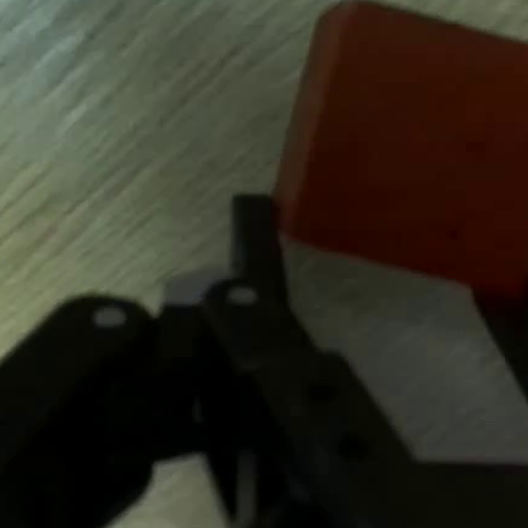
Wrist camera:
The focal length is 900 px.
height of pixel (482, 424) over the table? Its height is 0.0 cm.
